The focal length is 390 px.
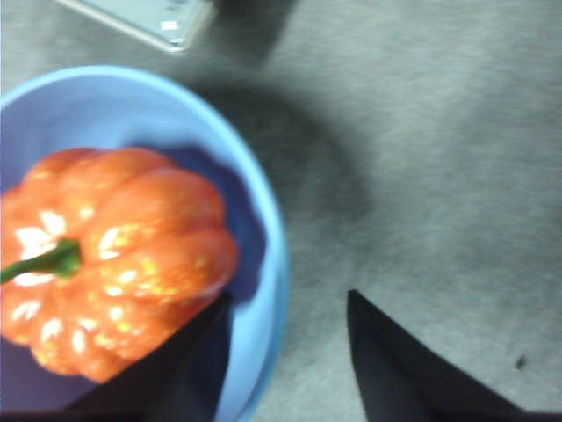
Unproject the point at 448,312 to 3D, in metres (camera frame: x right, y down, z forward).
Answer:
(0.061, 0.039, 0.152)

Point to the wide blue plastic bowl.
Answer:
(264, 221)

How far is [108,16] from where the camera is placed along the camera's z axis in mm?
138

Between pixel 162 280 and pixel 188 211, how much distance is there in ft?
0.08

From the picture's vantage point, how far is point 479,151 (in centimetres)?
15.1

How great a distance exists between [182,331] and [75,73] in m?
0.09

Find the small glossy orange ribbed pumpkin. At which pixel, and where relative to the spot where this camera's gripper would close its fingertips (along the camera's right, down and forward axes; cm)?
[115, 265], offset (-5.2, -1.3, -0.6)

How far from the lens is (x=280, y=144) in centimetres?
16.9

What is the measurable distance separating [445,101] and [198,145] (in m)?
0.10

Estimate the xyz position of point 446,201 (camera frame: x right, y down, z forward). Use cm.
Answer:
(6.1, -0.3, 15.3)

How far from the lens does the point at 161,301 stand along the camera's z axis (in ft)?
0.39

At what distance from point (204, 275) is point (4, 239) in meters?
0.07

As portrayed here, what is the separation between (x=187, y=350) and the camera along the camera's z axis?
8.7cm

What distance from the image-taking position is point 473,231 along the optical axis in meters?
0.15

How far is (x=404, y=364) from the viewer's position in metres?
0.08

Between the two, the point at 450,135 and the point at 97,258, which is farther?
the point at 450,135

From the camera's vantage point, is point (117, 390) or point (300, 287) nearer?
point (117, 390)

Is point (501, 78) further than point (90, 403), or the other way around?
point (501, 78)

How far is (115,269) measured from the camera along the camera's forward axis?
0.12m
